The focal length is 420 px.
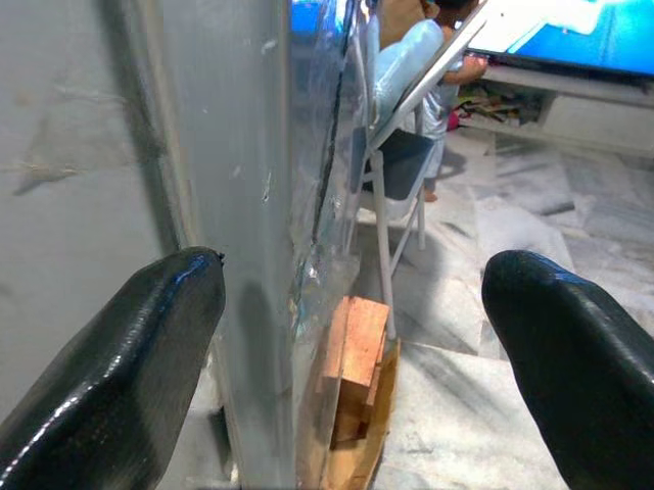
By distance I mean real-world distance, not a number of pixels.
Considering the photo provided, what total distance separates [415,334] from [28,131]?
1043 mm

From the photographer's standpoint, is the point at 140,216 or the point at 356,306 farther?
the point at 356,306

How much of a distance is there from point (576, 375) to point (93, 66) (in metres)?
0.115

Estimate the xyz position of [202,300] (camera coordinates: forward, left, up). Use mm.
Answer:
(88, 27, -12)

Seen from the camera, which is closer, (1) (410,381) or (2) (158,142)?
(2) (158,142)

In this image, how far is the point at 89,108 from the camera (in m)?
0.099

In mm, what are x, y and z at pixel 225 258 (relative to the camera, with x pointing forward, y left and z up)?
(129, 32, -4)

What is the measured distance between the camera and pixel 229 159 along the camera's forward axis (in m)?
0.112

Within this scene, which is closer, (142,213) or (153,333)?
(153,333)

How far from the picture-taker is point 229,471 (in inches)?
10.16

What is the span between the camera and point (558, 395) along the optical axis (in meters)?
0.074

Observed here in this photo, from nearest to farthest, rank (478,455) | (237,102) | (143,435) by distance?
(143,435) < (237,102) < (478,455)

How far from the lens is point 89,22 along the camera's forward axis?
0.283ft

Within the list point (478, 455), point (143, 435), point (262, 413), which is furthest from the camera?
point (478, 455)

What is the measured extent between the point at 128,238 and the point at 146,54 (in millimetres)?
55

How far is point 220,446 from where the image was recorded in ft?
0.792

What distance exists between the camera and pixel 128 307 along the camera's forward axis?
67 millimetres

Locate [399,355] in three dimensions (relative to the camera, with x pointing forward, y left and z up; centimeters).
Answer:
(101.6, -16.9, -27.0)

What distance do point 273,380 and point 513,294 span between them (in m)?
0.137

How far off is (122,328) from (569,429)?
7.6 centimetres

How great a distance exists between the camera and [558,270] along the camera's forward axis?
7.8 cm

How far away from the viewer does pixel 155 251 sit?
127 millimetres
